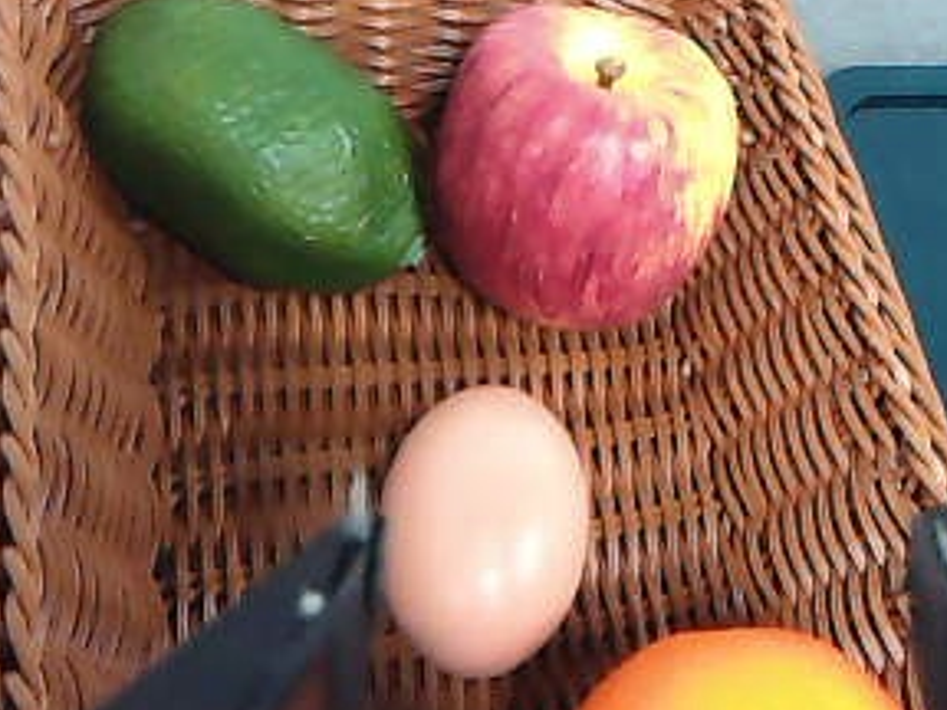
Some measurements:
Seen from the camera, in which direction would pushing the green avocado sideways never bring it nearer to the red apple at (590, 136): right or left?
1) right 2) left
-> 2)
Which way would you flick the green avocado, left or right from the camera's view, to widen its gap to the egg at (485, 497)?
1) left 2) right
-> 1)
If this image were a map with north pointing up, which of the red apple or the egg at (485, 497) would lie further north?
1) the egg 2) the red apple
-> 2)
